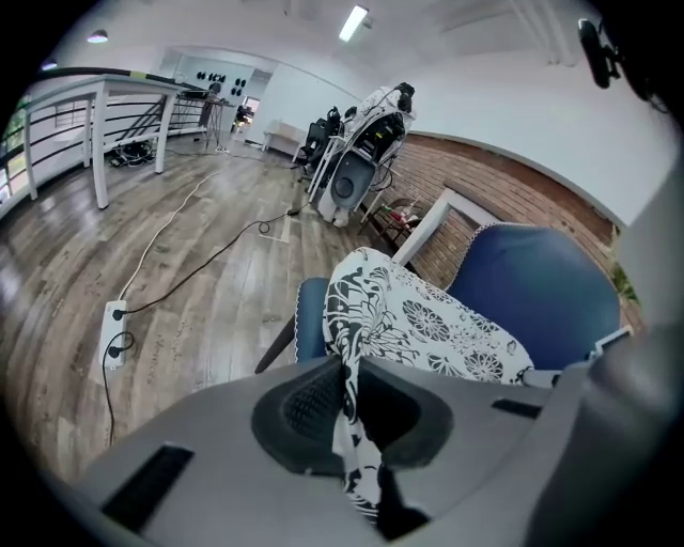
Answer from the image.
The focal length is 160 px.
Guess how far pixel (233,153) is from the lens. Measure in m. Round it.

1.94

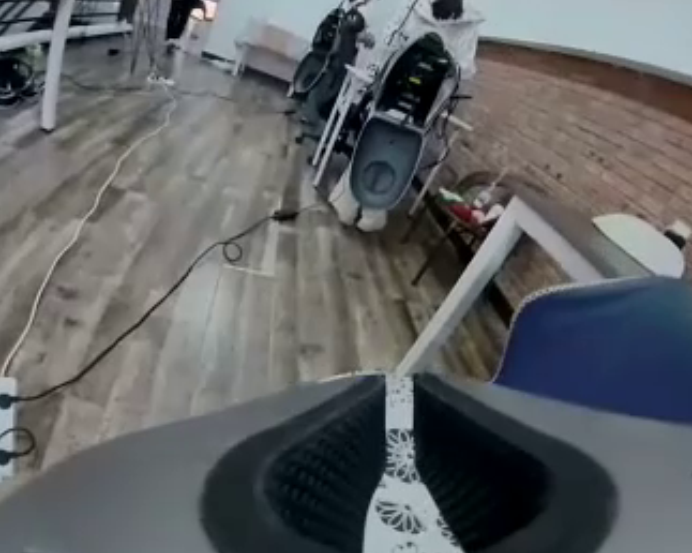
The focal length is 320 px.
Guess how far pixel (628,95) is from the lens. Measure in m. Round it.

0.99

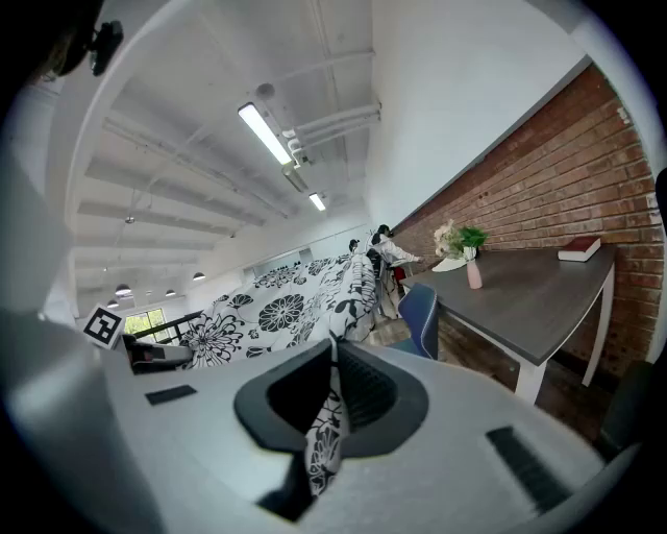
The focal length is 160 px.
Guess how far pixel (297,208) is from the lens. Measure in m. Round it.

5.58

